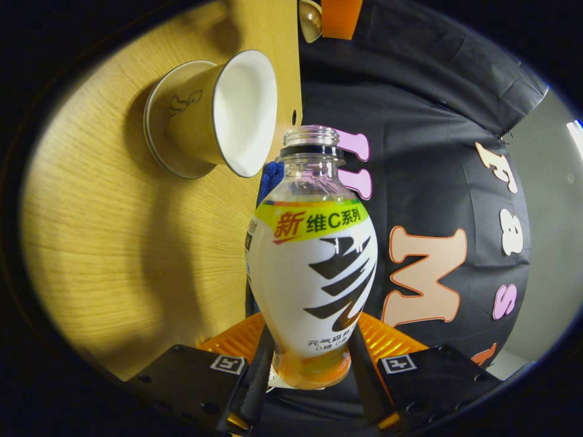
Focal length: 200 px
What's the range from the camera to the spot at pixel (392, 212)?
a) 1.033m
b) 0.358m
c) 0.211m
d) 0.608m
-> d
How far apart, point to point, are the spot at pixel (433, 318) and the spot at pixel (343, 196)?
a) 0.381m
b) 0.687m
c) 0.211m
d) 0.117m
-> b
Find the distance between the spot at pixel (395, 359) and the spot at pixel (375, 332).
a) 0.033m
b) 0.058m
-> a
